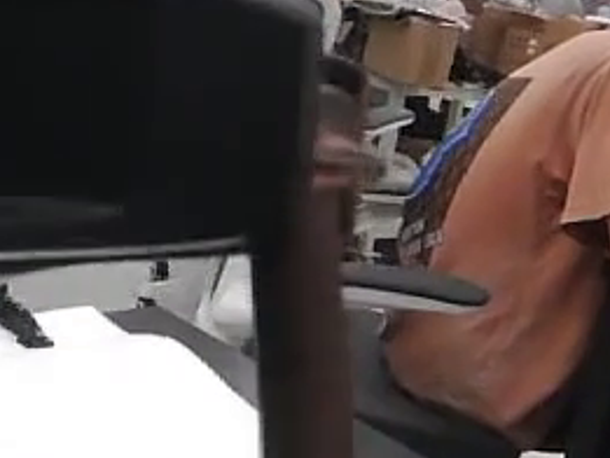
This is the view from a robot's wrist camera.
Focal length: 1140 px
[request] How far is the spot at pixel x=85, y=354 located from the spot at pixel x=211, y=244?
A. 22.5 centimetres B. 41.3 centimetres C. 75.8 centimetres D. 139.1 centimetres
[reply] C
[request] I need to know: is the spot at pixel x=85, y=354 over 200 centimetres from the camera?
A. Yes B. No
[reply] B
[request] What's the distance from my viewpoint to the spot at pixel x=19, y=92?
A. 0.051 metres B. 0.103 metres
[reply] B
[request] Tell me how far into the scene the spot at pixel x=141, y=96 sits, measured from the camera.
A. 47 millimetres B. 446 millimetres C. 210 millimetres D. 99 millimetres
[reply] D
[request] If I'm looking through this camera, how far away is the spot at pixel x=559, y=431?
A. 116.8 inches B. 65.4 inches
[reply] B
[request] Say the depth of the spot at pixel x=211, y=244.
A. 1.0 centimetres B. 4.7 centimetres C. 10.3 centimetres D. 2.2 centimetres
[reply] C
